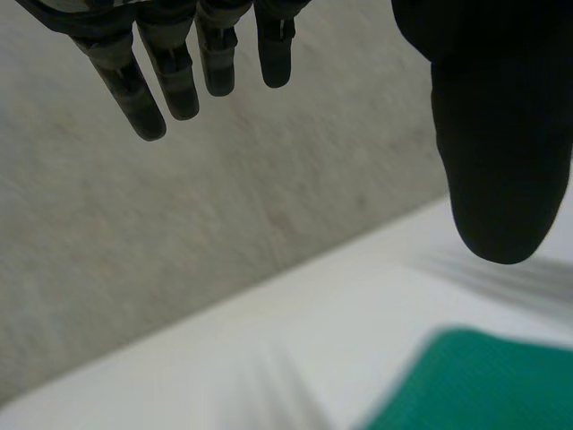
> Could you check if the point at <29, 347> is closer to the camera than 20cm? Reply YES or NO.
NO
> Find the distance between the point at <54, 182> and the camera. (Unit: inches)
Estimated at 23.0in.
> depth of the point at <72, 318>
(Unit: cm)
About 61.6cm from the camera.
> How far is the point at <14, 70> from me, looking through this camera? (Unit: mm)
550mm.
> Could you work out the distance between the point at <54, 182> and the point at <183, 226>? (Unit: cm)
22.3cm
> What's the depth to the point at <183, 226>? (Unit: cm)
It's about 65.2cm away.
